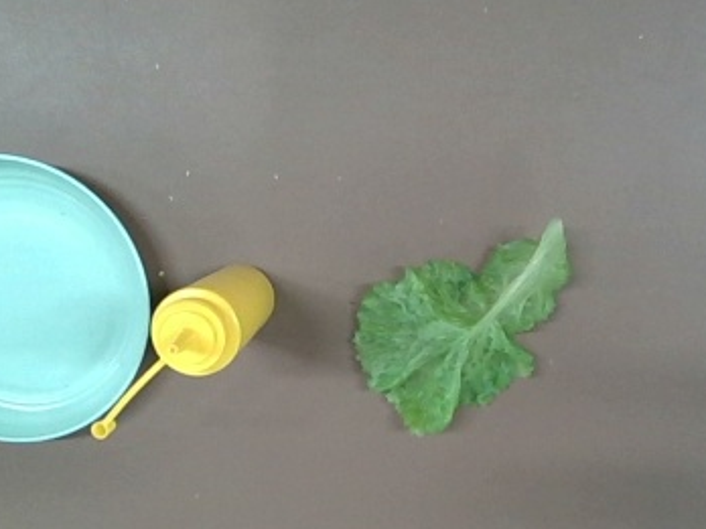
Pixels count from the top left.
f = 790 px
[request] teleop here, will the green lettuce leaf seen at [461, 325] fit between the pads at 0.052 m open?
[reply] no
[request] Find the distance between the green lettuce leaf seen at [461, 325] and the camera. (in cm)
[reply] Close to 53.4 cm.
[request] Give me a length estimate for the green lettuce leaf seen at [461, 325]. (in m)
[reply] It's about 0.158 m long.
